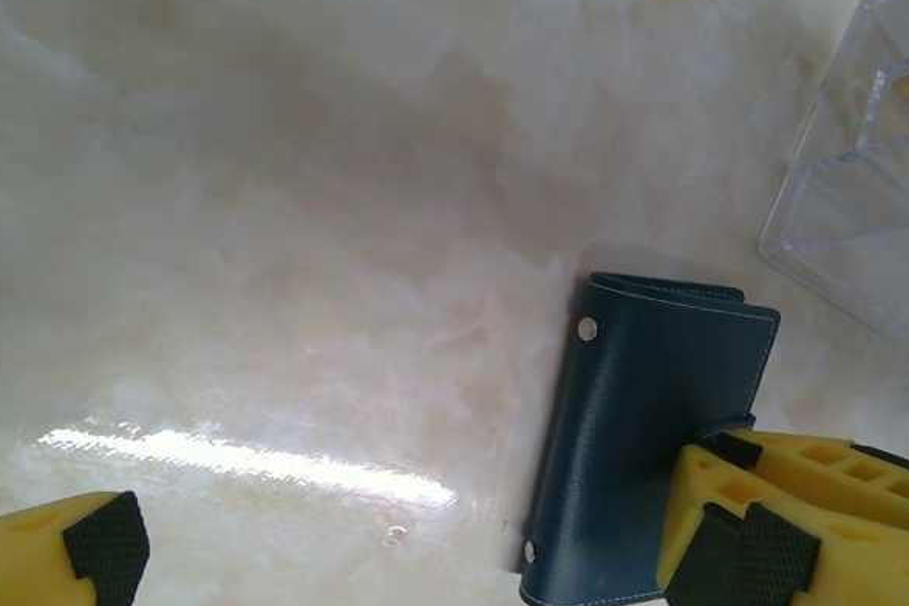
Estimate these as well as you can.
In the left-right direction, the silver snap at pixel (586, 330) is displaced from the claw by 4.2 centimeters to the right.
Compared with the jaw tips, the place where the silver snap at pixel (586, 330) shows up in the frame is higher.
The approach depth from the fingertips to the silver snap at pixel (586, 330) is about 8.7 centimeters.
